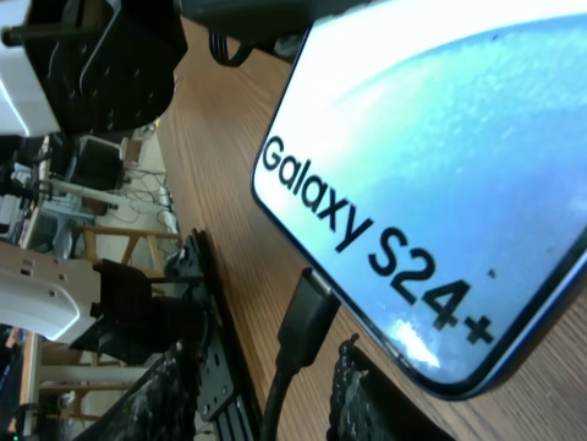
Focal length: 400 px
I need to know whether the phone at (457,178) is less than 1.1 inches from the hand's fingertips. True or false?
False.

